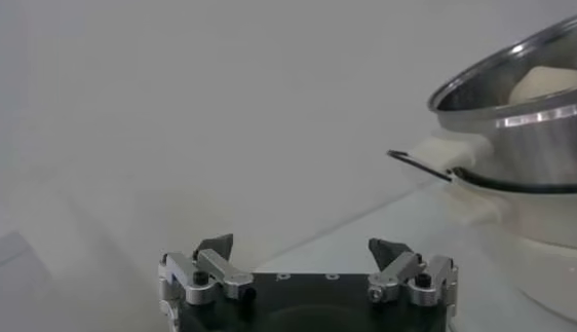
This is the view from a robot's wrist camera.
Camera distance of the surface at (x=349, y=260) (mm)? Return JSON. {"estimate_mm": 579}
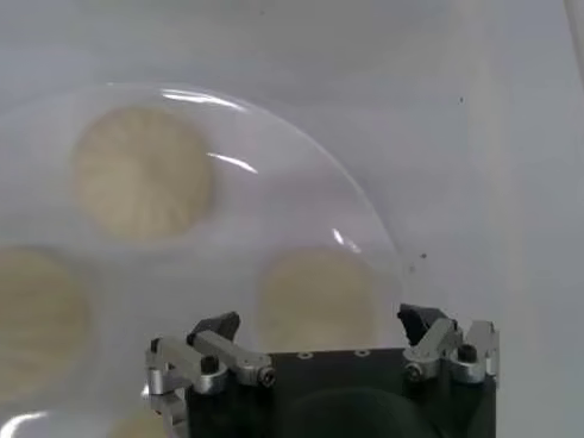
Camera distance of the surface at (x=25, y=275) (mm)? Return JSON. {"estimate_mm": 229}
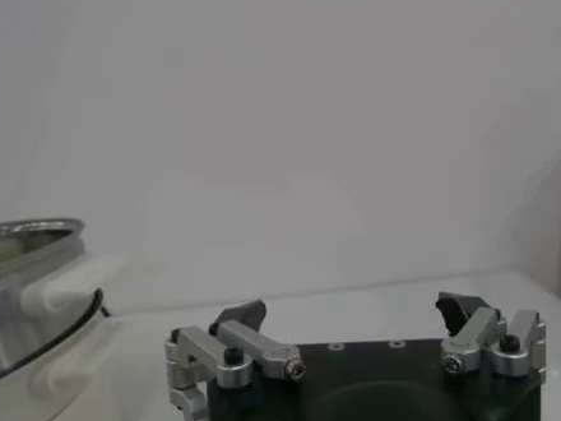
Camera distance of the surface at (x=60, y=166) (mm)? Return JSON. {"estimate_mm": 712}
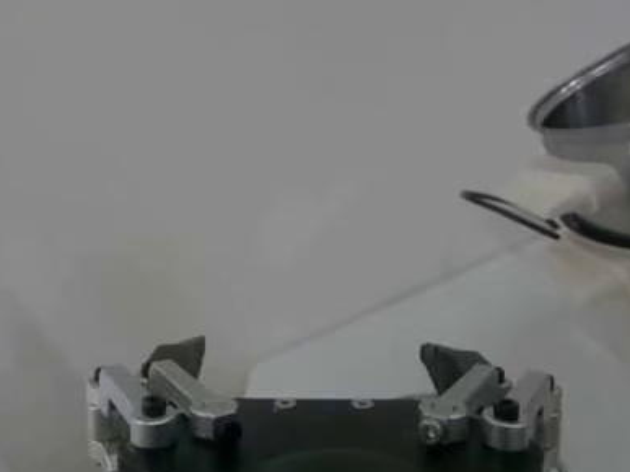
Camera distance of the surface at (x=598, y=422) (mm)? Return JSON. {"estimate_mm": 413}
